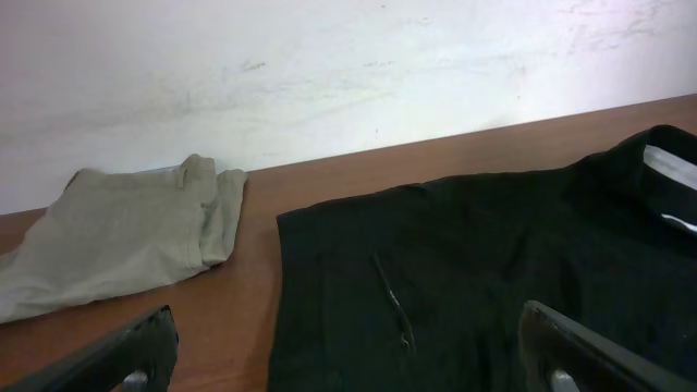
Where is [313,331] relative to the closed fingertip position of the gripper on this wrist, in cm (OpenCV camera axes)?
(-3.0, 8.2, 20.7)

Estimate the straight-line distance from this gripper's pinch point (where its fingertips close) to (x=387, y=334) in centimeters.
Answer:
21.5

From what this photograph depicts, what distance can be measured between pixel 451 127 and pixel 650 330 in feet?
1.45

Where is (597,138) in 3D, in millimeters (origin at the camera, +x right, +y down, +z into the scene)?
(402, -94, 569)

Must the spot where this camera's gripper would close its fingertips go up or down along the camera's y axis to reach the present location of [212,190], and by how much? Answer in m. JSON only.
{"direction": "up", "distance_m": 0.044}

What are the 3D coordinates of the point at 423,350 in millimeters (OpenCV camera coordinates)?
(58, 120, 277)

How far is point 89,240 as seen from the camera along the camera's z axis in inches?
17.12

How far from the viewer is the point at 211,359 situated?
0.29 m

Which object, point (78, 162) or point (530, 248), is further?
point (78, 162)

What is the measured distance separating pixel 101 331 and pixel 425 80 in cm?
55.2

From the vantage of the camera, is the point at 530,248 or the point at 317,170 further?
the point at 317,170

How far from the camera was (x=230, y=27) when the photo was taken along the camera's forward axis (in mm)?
510

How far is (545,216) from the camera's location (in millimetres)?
391

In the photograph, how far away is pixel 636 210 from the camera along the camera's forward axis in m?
0.37

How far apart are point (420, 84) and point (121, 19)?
1.485 feet

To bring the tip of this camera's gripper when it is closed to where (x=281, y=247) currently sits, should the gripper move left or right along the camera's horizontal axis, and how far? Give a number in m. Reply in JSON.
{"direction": "left", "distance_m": 0.076}

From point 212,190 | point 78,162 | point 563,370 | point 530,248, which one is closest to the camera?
point 563,370

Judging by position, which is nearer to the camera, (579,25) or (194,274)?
(194,274)

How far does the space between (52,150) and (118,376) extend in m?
0.65

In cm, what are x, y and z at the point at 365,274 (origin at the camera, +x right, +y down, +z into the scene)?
(1.5, 7.8, 35.3)

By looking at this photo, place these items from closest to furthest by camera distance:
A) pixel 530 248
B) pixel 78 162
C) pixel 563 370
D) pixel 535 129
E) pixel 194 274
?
pixel 563 370 → pixel 530 248 → pixel 194 274 → pixel 78 162 → pixel 535 129

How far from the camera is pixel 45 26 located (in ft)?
1.55

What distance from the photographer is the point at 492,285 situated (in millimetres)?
322

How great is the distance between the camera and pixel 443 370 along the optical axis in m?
0.26

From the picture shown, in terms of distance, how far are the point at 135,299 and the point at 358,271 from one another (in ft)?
0.78

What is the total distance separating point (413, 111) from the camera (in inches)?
24.27

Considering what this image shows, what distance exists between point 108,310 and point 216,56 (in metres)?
0.37
